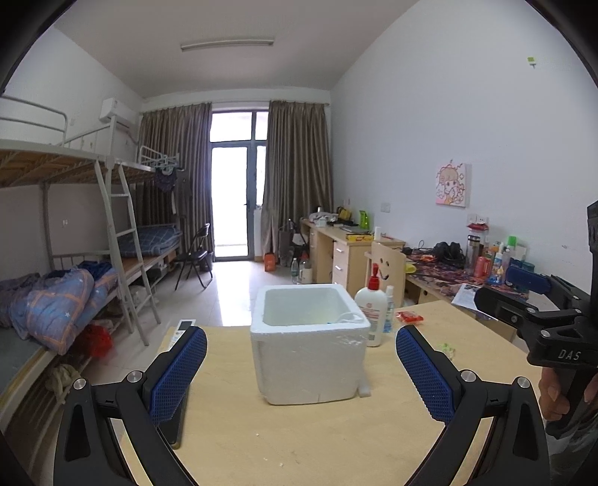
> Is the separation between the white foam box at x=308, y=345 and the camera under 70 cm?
Yep.
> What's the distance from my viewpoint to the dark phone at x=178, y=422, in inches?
10.3 in.
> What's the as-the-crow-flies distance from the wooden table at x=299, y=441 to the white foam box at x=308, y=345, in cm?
15.7 cm.
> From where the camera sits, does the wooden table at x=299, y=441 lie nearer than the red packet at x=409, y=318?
Yep.
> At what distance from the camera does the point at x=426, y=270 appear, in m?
1.075 m.
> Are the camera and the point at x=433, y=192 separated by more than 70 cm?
Yep.
